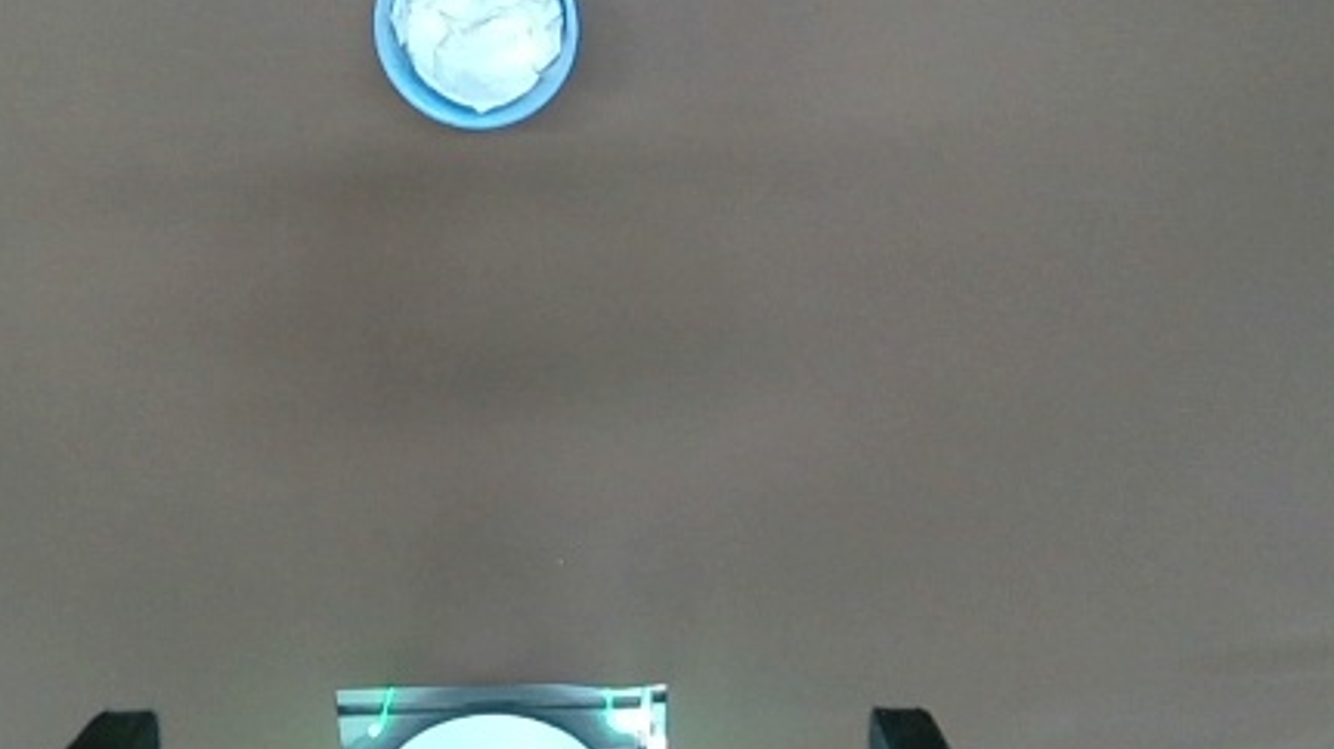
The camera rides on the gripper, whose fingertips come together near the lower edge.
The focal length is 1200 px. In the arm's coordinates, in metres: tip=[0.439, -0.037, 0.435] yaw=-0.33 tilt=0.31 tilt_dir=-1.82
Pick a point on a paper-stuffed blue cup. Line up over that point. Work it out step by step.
Paper-stuffed blue cup: pixel (478, 7)
Spot straight below the gripper: (543, 106)
Gap right in the image: about -0.027 m
Gap up in the image: about 0.035 m
Image right, in the arm's axes = (cos(yaw), sin(yaw)) = (cos(-0.33), sin(-0.33)) = (0.946, -0.324)
Image up, in the arm's axes = (-sin(yaw), cos(yaw)) = (0.324, 0.946)
Move = gap right * image right + gap up * image up = -0.027 * (0.946, -0.324) + 0.035 * (0.324, 0.946) = (-0.014, 0.042) m
Goal = tip + move = (0.439, -0.037) + (-0.014, 0.042) = (0.425, 0.005) m
Length of the move = sqrt((-0.014)^2 + 0.042^2) = 0.044 m
Lined up before moving (within 0.02 m)? 0.044 >= 0.02, so no
